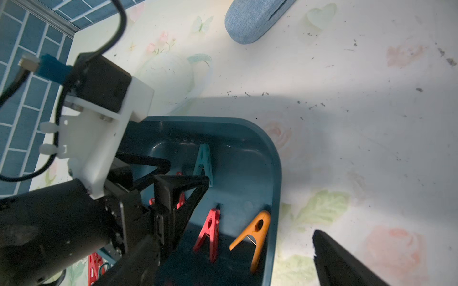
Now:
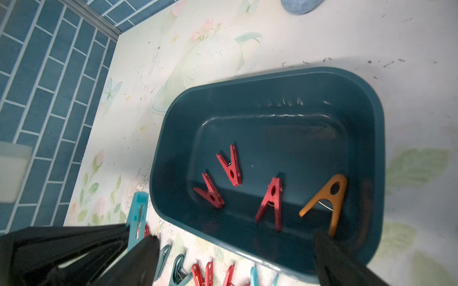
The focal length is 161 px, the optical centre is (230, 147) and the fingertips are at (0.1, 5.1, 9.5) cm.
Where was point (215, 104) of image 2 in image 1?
[165, 131]
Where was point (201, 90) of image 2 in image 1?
[152, 121]
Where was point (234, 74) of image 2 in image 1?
[185, 95]
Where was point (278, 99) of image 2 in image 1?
[218, 134]
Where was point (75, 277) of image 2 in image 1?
out of view
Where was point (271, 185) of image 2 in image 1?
[208, 217]
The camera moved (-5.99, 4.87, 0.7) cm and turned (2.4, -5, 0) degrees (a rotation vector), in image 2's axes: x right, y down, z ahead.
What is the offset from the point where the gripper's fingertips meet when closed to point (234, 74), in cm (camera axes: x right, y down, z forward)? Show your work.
Same point in image 1: (185, 95)
Lens distortion: small
Without the rotation = (185, 95) rotated by (-2.4, 5, 0) degrees = (200, 103)
Shift in x = 200 - 234 = -34 px
Pixels from centre = 200 - 230 = -30 px
Depth = (focal length * move right - pixels from centre * move ahead) / shift = (161 * (-5.99) - (-30) * 0.7) / (-34) = (-964.39 - (-21)) / (-34) = -943.39 / (-34) = 27.7 cm
Right of the camera ≈ 0.6 cm
Down from the camera ≈ -11.9 cm
From the fingertips = (right, down, depth) - fingertips = (0.6, -11.9, 27.7) - (0.1, 5.1, 9.5) = (0.5, -17.0, 18.2) cm
Between the fingers? no
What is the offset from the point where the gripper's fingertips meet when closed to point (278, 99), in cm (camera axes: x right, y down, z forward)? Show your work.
Same point in image 1: (218, 134)
Lens distortion: small
Without the rotation = (218, 134) rotated by (-2.4, 5, 0) degrees = (232, 141)
Shift in x = 232 - 278 = -46 px
Pixels from centre = 232 - 230 = 2 px
Depth = (focal length * move right - pixels from centre * move ahead) / shift = (161 * (-5.99) - 2 * 0.7) / (-46) = (-964.39 - 1.4) / (-46) = -965.79 / (-46) = 21.0 cm
Right of the camera ≈ 6.2 cm
Down from the camera ≈ -5.9 cm
From the fingertips = (right, down, depth) - fingertips = (6.2, -5.9, 21.0) - (0.1, 5.1, 9.5) = (6.1, -11.0, 11.5) cm
Between the fingers? no
